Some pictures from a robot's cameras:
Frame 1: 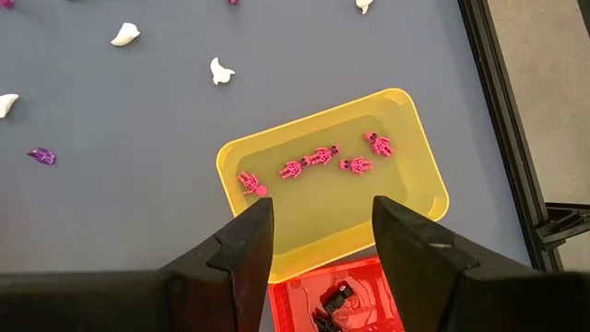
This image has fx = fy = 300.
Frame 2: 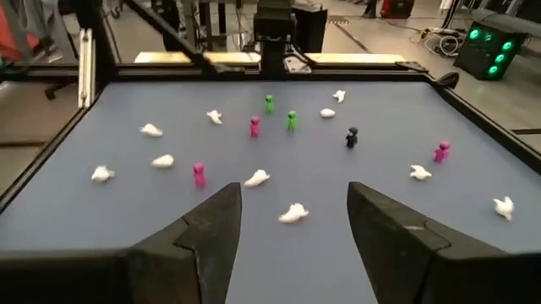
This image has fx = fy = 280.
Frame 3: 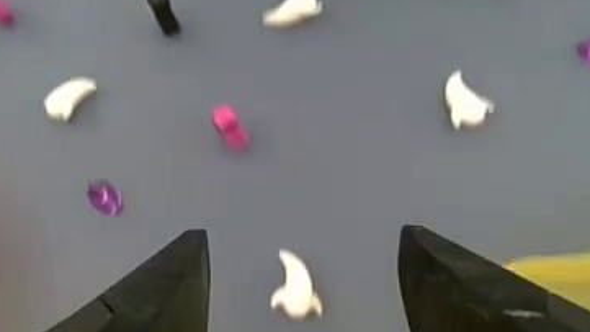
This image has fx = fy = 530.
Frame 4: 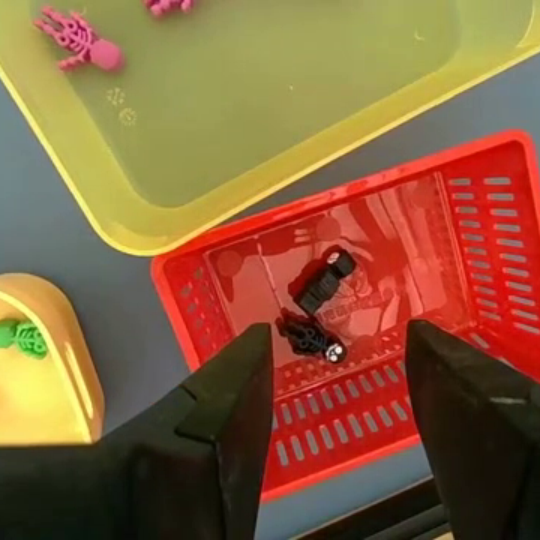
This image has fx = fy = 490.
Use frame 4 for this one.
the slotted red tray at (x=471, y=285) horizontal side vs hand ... right
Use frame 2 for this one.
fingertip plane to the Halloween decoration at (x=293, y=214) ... 0.178 metres
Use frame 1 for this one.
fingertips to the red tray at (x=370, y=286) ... 0.249 metres
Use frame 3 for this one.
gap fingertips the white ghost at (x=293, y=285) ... 0.158 metres
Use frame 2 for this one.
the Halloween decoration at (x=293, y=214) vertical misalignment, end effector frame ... 0.125 metres down
